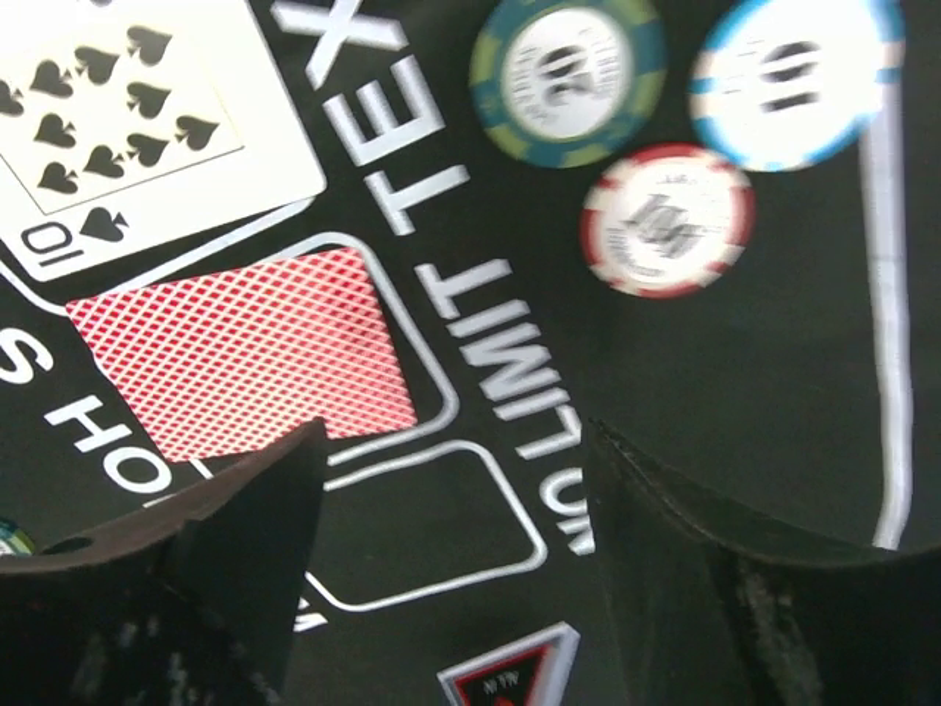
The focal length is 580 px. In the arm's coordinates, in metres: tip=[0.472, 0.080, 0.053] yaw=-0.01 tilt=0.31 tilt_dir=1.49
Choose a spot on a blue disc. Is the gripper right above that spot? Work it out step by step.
Blue disc: at (791, 74)
Spot straight below the gripper: (453, 372)
Offset right in the picture ≈ 0.077 m
Offset up in the picture ≈ 0.081 m
Picture right, in the arm's axes = (cos(yaw), sin(yaw)) = (cos(-0.01), sin(-0.01)) = (1.000, -0.010)
Picture up, in the arm's axes = (-sin(yaw), cos(yaw)) = (0.010, 1.000)
Move = offset right * picture right + offset up * picture up = 0.077 * (1.000, -0.010) + 0.081 * (0.010, 1.000) = (0.078, 0.080) m
Goal = tip + move = (0.472, 0.080) + (0.078, 0.080) = (0.550, 0.160) m
Length of the move = sqrt(0.078^2 + 0.080^2) = 0.112 m
Lined up (within 0.02 m)? 0.112 >= 0.02, so no
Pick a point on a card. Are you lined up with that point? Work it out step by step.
Card: at (227, 359)
Spot straight below the gripper: (453, 372)
Offset right in the picture ≈ -0.067 m
Offset up in the picture ≈ 0.006 m
Picture right, in the arm's axes = (cos(yaw), sin(yaw)) = (cos(-0.01), sin(-0.01)) = (1.000, -0.010)
Picture up, in the arm's axes = (-sin(yaw), cos(yaw)) = (0.010, 1.000)
Move = offset right * picture right + offset up * picture up = -0.067 * (1.000, -0.010) + 0.006 * (0.010, 1.000) = (-0.067, 0.007) m
Goal = tip + move = (0.472, 0.080) + (-0.067, 0.007) = (0.405, 0.087) m
Length of the move = sqrt((-0.067)^2 + 0.007^2) = 0.067 m
Lined up (within 0.02 m)? 0.067 >= 0.02, so no
